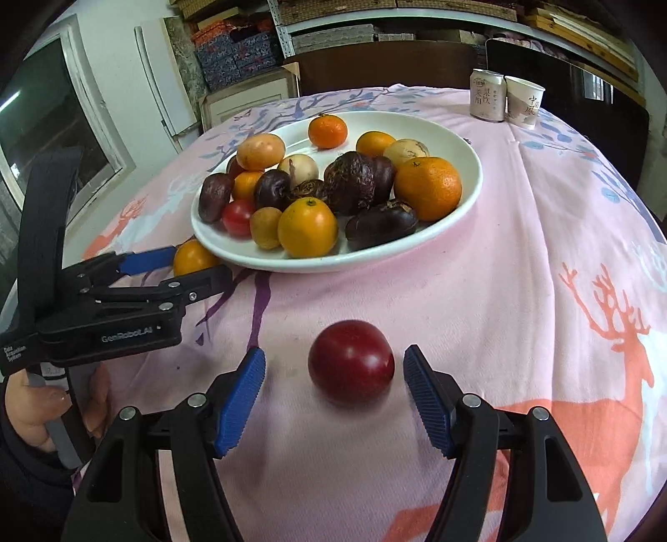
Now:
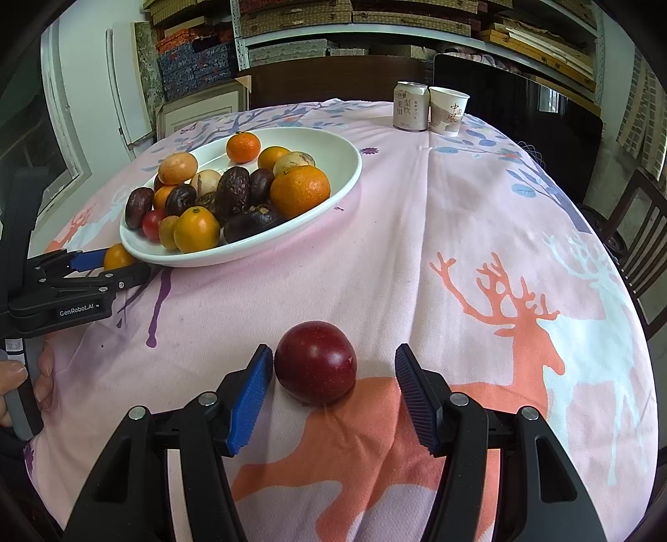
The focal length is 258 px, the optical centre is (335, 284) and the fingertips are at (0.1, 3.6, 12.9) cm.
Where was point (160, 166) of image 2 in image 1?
[234, 150]
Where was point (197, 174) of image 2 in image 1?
[286, 158]
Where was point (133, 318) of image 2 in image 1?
[221, 335]
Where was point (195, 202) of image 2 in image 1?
[292, 191]
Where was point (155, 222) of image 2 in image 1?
[240, 214]
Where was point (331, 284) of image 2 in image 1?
[474, 296]
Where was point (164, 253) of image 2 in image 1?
[258, 254]
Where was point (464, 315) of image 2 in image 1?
[590, 330]
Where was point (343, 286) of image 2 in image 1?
[487, 298]
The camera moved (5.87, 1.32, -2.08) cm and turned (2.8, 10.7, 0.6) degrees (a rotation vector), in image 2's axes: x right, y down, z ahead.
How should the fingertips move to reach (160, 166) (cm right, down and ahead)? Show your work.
Same point in image 1: (234, 150)
Lens distortion: too large to triangulate
Depth by eye ≈ 19.5 cm
Right of the camera ≈ -17.7 cm
Down from the camera ≈ -11.8 cm
Offset = (right, down, depth) - fingertips = (-17.7, -11.8, 19.5) - (0.1, 3.6, 12.9) = (-17.8, -15.4, 6.6) cm
If I closed now, would that point be between the fingertips? no
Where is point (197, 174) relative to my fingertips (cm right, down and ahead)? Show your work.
Same point in image 1: (286, 158)
Lens distortion: too large to triangulate
Depth by eye ≈ 21.3 cm
Right of the camera ≈ -13.8 cm
Down from the camera ≈ -11.0 cm
Offset = (right, down, depth) - fingertips = (-13.8, -11.0, 21.3) - (0.1, 3.6, 12.9) = (-13.9, -14.6, 8.4) cm
If I closed now, would that point be between the fingertips? no
